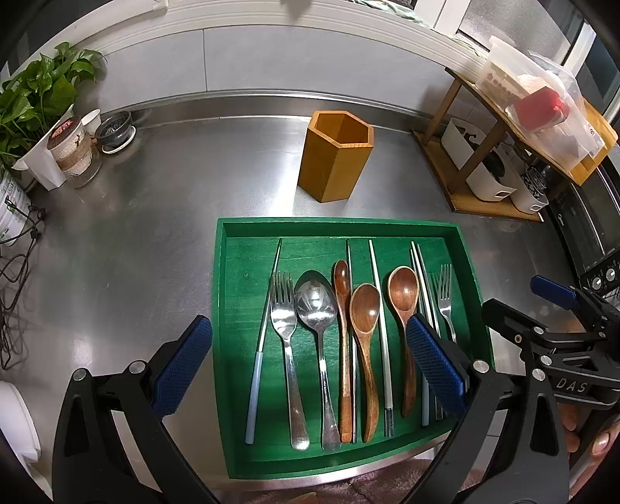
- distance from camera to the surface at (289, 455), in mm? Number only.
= 169
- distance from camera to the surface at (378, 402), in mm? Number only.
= 194
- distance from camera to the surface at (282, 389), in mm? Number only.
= 202
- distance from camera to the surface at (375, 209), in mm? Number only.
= 336
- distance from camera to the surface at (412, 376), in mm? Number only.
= 215
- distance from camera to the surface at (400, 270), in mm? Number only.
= 264
